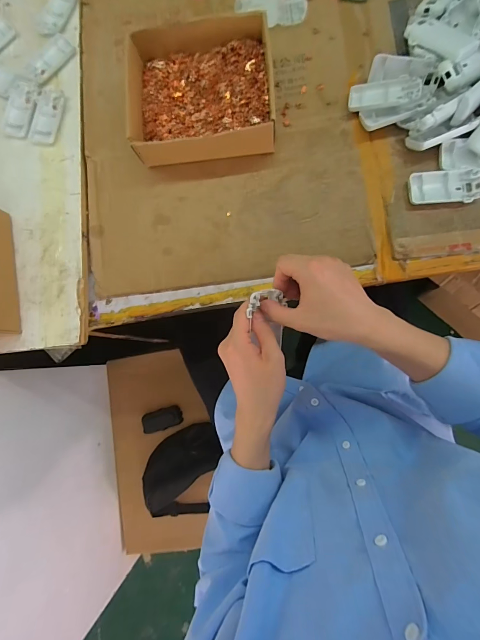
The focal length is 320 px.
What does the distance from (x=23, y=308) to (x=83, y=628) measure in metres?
0.667

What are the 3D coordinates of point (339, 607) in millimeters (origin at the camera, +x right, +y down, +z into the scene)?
(76, 221, 253)

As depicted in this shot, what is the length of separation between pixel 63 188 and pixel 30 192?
0.185ft

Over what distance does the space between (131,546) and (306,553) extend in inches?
28.49

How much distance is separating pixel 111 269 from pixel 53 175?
187 mm

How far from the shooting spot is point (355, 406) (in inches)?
18.61

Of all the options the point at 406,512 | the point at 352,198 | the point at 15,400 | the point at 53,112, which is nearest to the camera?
the point at 406,512

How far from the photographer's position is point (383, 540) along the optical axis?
0.290 meters

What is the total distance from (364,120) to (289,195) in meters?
0.148

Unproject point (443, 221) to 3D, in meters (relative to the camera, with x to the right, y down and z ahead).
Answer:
(0.289, -0.140, 0.455)

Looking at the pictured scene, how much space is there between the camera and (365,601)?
0.811ft

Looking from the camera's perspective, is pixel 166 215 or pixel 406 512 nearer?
pixel 406 512

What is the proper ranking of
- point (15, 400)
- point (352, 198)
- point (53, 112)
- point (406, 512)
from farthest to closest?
point (15, 400), point (53, 112), point (352, 198), point (406, 512)

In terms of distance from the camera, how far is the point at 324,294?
0.322 m

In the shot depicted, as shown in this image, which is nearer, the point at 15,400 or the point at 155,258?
the point at 155,258

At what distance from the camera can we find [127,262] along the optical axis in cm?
50.7

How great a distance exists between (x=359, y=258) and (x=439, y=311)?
76.5 centimetres

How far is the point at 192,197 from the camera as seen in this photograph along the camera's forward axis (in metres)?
0.503

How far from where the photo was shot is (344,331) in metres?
0.330

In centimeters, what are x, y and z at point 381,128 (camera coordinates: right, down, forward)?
(20.4, -27.6, 45.7)

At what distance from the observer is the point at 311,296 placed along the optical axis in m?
0.329

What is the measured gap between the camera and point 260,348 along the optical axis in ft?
1.193

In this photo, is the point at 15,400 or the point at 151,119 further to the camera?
the point at 15,400
